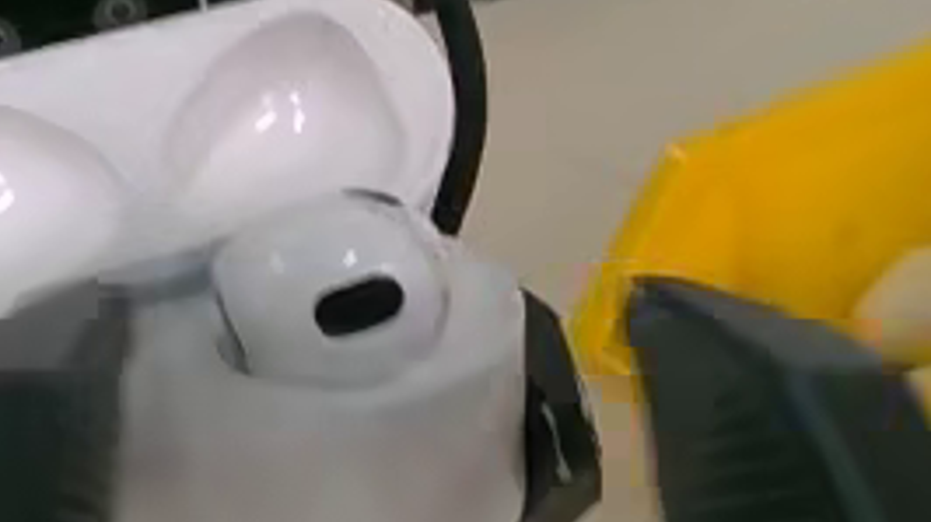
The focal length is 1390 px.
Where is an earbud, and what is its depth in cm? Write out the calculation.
Pixel: (334, 289)
Endpoints: (230, 330), (447, 261)
Span in pixels = √((447 - 230)² + (330 - 261)²) = 228 px
True span ≈ 1.8 cm
Distance from the camera = focal length · true span / span in pixels = 1390 · 1.8 / 228 = 11.0 cm
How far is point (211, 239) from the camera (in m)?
0.121
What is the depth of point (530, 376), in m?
0.117
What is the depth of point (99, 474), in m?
0.086
